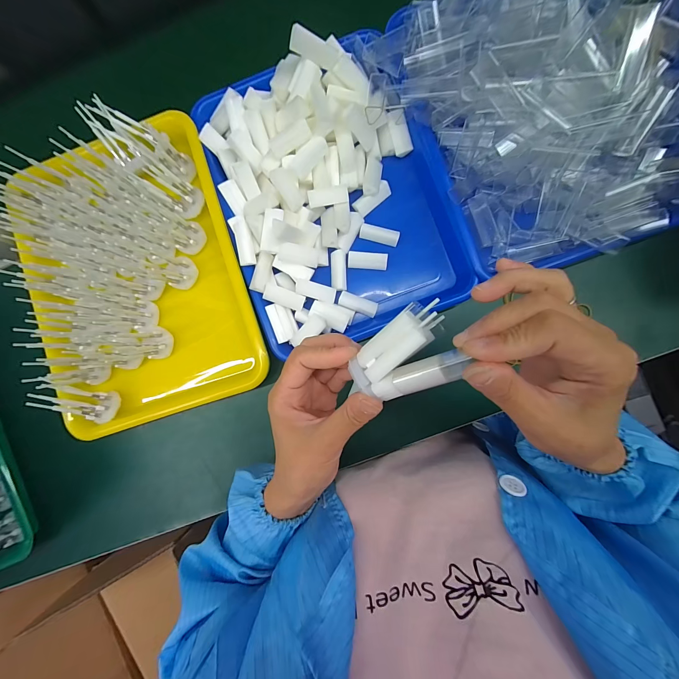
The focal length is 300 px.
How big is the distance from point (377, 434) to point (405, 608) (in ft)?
0.599

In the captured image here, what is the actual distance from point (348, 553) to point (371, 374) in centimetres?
13.3

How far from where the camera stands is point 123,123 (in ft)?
1.095

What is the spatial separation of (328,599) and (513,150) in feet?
1.356

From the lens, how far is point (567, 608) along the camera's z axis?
16.4cm

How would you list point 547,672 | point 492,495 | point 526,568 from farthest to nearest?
point 492,495 → point 526,568 → point 547,672

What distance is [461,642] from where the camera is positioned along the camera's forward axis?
0.168m

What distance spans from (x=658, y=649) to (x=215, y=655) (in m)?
0.263

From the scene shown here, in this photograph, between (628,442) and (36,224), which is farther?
(36,224)

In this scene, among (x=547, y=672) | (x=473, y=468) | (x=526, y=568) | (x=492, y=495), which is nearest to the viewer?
(x=547, y=672)

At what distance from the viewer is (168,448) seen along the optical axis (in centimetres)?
38.7

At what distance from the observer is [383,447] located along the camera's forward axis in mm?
358

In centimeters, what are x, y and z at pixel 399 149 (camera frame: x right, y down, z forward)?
(6.9, -22.0, 34.5)

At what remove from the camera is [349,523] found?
0.795 ft

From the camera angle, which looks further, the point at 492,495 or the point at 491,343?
the point at 492,495

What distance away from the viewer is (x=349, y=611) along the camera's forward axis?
0.616 ft

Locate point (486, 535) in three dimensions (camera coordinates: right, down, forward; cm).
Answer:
(10.7, 14.3, 21.6)

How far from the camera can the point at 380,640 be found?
0.176 metres

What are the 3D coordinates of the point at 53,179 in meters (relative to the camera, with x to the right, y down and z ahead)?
(-0.351, -0.196, 0.364)

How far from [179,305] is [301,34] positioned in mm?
313

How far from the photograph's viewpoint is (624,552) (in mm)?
224

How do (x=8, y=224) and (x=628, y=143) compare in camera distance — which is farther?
(x=8, y=224)

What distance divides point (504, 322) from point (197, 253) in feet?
1.122
